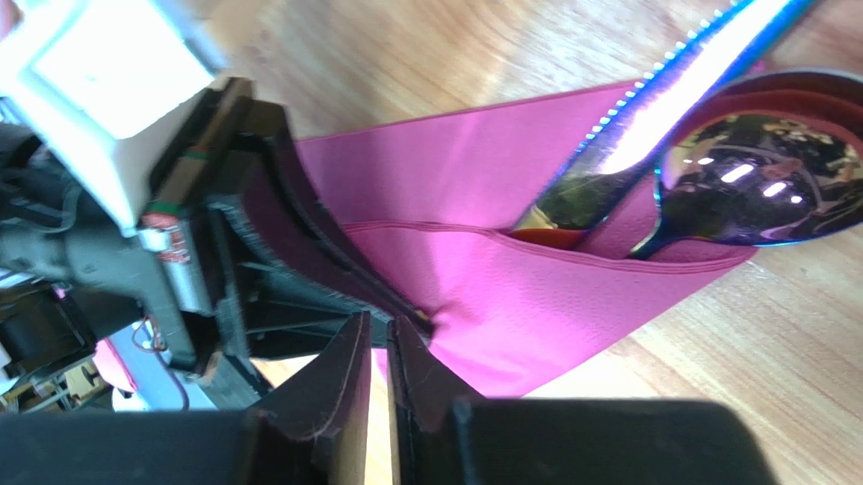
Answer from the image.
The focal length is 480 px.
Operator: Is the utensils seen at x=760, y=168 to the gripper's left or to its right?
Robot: right
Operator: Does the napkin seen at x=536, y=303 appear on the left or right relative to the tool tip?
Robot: right
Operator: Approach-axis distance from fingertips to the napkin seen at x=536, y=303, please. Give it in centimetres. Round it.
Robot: 2
